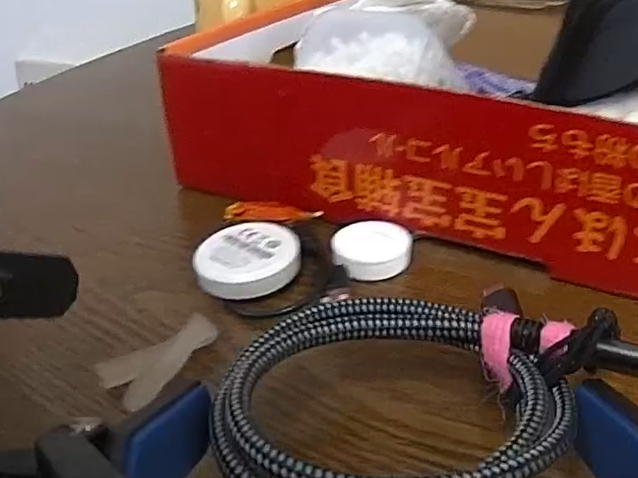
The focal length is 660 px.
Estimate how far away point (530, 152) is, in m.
0.229
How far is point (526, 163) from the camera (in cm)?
23.2
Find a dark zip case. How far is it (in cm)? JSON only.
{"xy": [624, 33], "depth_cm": 25.0}
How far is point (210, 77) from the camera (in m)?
0.278
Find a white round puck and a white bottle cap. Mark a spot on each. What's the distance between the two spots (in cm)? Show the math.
White round puck: pixel (248, 261), depth ≈ 24.3 cm
White bottle cap: pixel (372, 250), depth ≈ 25.5 cm
Offset in the image plane ≈ 4.6 cm
Depth offset = 25.5 - 24.3 = 1.2 cm
Straight-line distance = sqrt(offset in the image plane^2 + depth offset^2) = sqrt(4.6^2 + 1.2^2) = 4.8 cm
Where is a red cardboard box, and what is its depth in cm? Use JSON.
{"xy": [535, 206], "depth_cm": 23.9}
